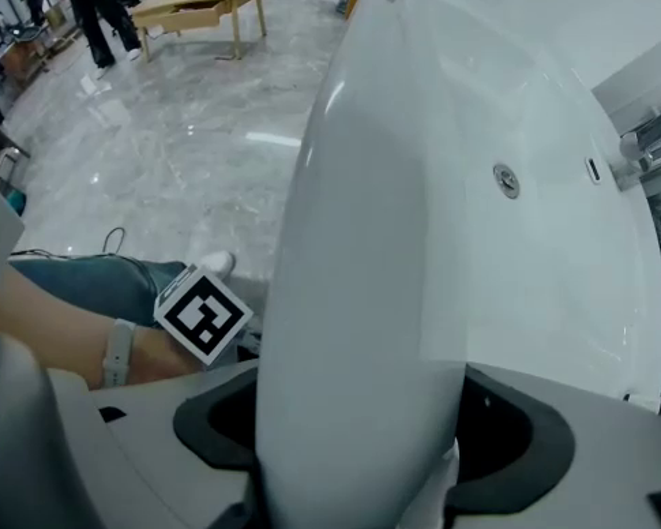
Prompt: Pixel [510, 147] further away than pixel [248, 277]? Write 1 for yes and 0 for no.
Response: 0

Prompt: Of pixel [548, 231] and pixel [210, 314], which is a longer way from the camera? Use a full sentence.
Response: Of pixel [548, 231] and pixel [210, 314], the more distant from the viewpoint is pixel [548, 231].

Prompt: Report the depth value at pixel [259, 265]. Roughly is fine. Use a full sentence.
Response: Pixel [259, 265] appears at a camera distance of 813 mm.

